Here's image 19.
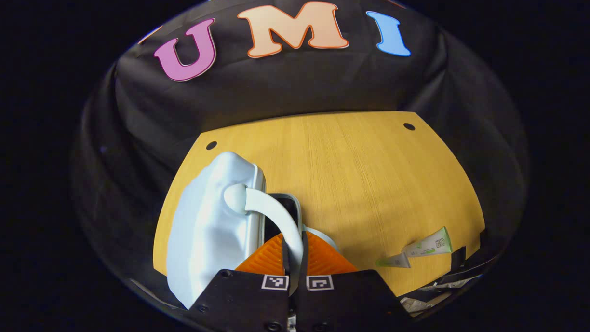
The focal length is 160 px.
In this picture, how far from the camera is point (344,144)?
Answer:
43.9 centimetres
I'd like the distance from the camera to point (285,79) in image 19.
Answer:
45.2 centimetres
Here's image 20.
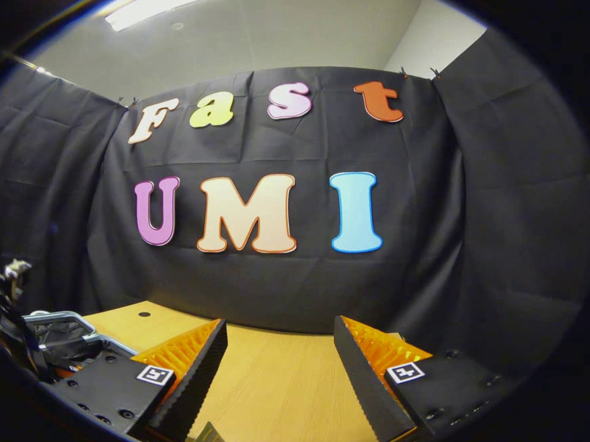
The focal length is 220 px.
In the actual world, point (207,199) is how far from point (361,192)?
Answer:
55.3 centimetres
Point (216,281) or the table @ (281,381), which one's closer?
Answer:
the table @ (281,381)
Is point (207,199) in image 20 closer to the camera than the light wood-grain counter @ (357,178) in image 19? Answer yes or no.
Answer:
no
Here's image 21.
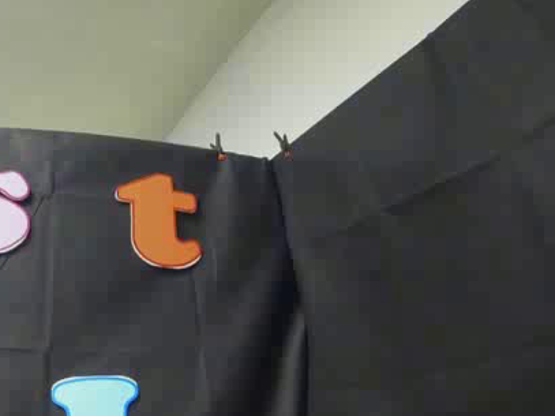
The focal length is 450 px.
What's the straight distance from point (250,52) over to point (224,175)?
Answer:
119.1 centimetres
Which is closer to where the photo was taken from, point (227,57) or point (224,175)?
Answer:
point (224,175)
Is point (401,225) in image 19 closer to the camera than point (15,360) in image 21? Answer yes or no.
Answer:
yes
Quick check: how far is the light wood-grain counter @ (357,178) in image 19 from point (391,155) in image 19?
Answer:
15.0 centimetres
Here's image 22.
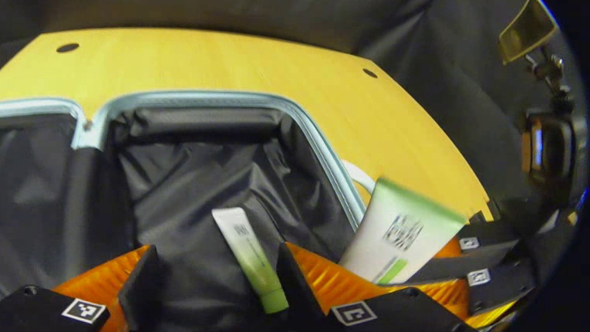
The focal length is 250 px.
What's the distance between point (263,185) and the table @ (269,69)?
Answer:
34.1 centimetres
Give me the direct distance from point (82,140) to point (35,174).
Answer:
7.4 centimetres
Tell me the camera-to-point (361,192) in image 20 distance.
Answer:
70.7 centimetres
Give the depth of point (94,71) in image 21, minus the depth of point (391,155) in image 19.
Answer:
179.8 centimetres
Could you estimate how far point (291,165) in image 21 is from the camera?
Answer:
132.0 centimetres
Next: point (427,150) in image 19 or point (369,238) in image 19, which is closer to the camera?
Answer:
point (369,238) in image 19
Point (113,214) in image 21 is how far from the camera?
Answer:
93.6 centimetres
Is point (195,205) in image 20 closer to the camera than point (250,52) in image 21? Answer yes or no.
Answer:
yes
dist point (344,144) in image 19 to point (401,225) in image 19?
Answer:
29.8 centimetres
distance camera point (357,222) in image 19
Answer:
28.2 centimetres
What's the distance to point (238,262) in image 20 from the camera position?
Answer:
71.7 centimetres
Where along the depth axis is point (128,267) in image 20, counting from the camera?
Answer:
74.2 centimetres
